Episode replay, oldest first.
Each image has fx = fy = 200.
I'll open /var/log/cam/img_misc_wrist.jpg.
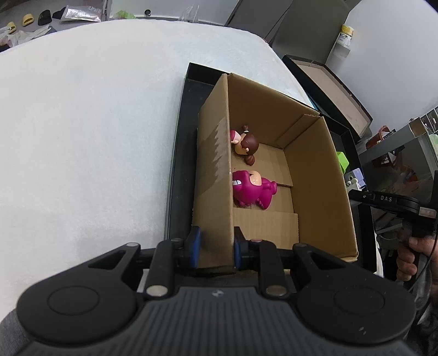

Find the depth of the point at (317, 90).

20.2 in

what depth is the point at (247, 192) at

9.0 in

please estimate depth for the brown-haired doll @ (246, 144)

10.1 in

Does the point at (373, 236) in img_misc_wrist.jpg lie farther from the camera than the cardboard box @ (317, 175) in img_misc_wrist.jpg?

Yes

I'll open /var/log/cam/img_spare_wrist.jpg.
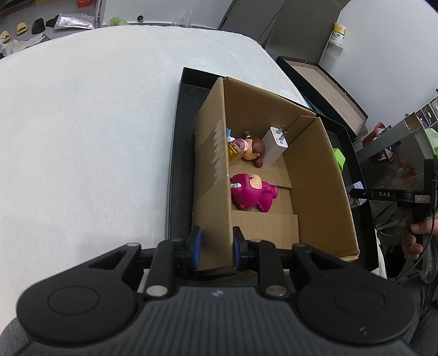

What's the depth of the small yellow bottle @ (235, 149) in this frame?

9.7 in

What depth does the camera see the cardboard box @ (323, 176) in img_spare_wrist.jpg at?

9.2 in

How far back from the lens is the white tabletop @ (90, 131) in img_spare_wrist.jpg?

8.7 in

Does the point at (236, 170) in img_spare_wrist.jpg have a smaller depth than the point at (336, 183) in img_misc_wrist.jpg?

No

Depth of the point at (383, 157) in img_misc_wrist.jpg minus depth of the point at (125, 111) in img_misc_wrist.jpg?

10.9 in

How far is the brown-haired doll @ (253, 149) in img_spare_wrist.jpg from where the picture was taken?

10.4 in

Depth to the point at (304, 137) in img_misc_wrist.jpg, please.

10.6 in

